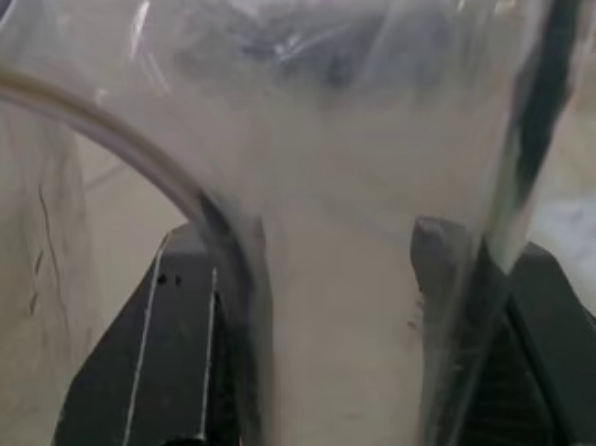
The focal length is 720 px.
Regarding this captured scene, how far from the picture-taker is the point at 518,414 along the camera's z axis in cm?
6.8

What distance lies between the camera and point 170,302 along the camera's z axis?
7.0 cm

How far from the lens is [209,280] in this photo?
0.237ft

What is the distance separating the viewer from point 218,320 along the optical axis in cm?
6.9

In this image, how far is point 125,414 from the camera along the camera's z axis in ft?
0.198

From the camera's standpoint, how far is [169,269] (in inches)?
2.86
